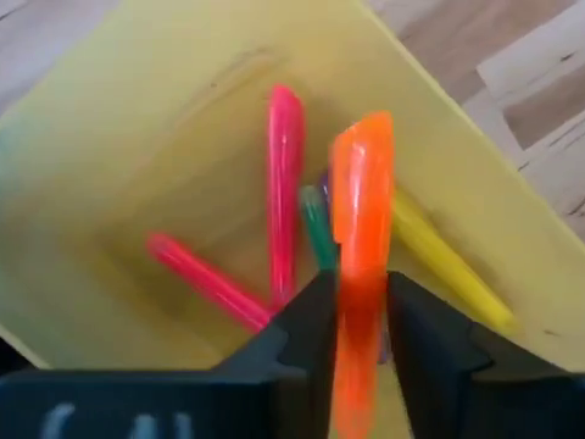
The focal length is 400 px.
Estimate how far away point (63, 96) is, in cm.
15.8
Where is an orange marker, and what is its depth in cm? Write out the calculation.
Pixel: (350, 194)
Endpoints: (339, 275), (386, 276)
Size in pixels = sqrt((386 - 339)^2 + (276 - 275)^2) = 47 px
Real size: about 1.2 cm
Depth = focal length * real size / size in pixels = 400 * 1.2 / 47 = 10.2 cm
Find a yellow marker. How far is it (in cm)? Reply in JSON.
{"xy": [413, 227], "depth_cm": 17.3}
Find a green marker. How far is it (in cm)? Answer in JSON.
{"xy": [312, 206], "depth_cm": 16.5}
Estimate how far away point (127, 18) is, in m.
0.159
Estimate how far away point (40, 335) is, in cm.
16.1
